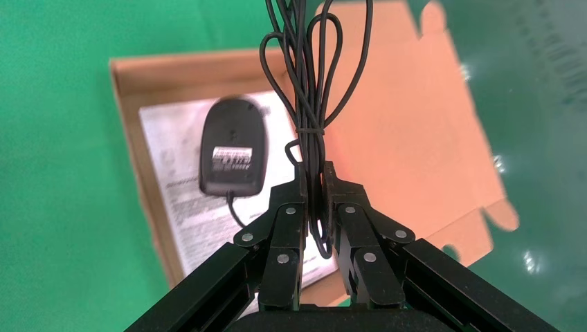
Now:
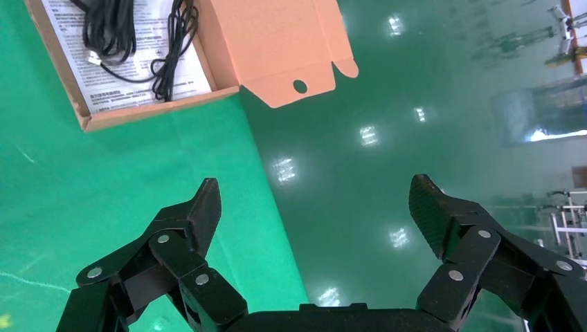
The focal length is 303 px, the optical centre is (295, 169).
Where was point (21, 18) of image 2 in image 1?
[144, 221]
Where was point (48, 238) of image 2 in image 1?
out of view
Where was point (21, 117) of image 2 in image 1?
out of view
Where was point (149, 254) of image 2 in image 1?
on the gripper
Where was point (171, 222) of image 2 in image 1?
on the gripper
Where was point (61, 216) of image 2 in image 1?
out of view
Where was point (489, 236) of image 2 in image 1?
on the gripper
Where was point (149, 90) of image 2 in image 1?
hidden
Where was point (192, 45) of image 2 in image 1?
hidden
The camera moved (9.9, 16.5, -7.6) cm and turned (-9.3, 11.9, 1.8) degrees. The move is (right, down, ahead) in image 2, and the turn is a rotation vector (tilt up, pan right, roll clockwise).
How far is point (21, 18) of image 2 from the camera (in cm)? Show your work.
Match in image 1: (144, 221)
Lens distortion: small
Without the rotation = (144, 221) rotated by (9.3, -11.9, -1.8) degrees = (60, 181)
Parallax in y = 181 - 18 = 163 px
Pixels from centre = 181 - 169 = 12 px
Depth = (focal length · move down - pixels from centre · move ahead) / parallax = (303 · 16.5 - 12 · (-7.6)) / 163 = (4999.5 - (-91.2)) / 163 = 5090.7 / 163 = 31.2 cm
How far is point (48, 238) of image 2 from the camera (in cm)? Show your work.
Match in image 1: out of view, so can't triangulate
Depth ≈ 30.1 cm
